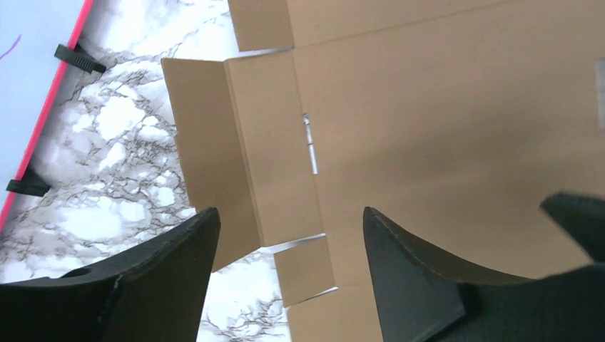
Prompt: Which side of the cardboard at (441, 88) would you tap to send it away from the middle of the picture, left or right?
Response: Left

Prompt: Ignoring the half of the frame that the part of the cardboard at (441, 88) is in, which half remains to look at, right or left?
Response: Left

